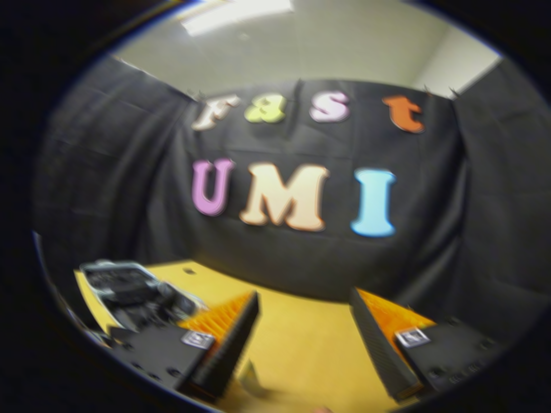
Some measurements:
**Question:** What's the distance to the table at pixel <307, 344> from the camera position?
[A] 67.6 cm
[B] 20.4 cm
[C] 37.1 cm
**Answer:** C

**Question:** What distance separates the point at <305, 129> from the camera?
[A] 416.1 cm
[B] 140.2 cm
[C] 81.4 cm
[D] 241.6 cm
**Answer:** C

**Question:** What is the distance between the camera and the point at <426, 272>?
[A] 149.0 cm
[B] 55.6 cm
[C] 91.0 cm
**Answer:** B

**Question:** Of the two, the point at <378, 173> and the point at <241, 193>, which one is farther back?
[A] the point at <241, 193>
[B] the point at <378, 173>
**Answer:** A

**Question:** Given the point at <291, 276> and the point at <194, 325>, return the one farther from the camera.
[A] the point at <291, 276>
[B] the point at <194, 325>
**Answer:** A

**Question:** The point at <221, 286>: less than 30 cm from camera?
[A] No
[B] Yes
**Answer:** A

